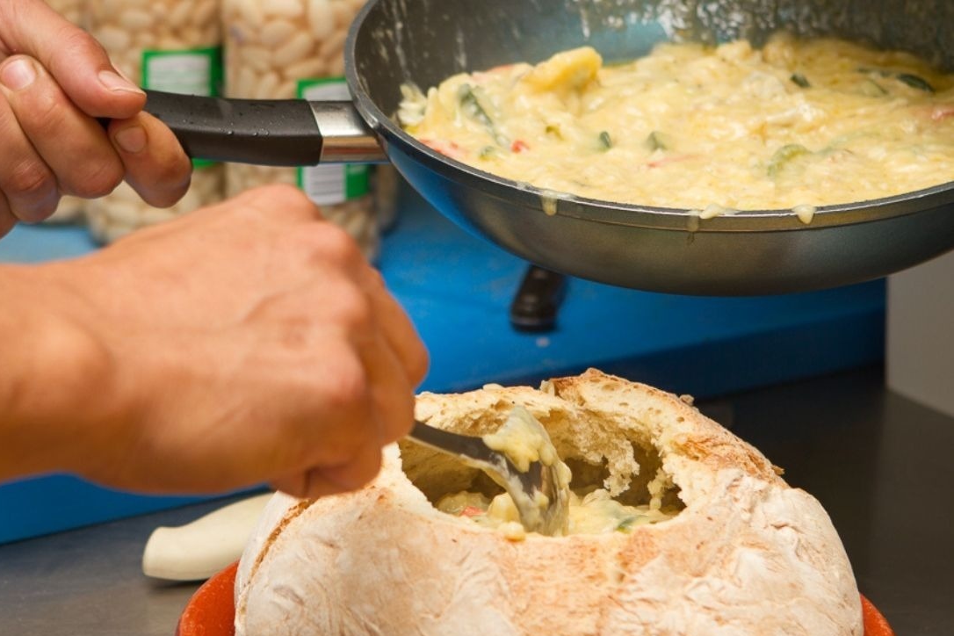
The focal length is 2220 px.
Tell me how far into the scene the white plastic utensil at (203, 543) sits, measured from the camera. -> 97.6 cm.
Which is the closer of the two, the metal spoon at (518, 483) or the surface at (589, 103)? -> The metal spoon at (518, 483).
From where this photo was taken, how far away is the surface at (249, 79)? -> 124.7 cm.
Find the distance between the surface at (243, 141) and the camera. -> 91.6 cm.
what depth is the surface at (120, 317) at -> 64.9 cm.
